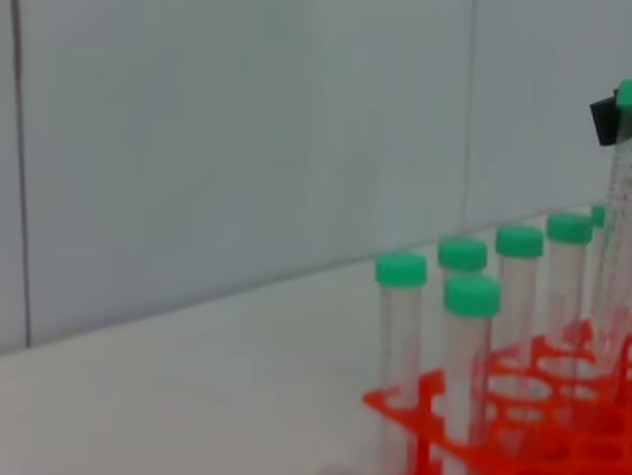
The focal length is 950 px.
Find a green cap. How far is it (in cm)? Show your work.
Pixel: (469, 294)
Edges: (445, 296), (499, 296)
Apparent size = 499 - 445 = 54 px
True size ≈ 2.0 cm
Distance = focal length × true size / apparent size = 950 × 2.0 / 54 = 35.2 cm
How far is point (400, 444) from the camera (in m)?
0.410
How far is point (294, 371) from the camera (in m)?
0.558
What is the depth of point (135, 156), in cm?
61.3
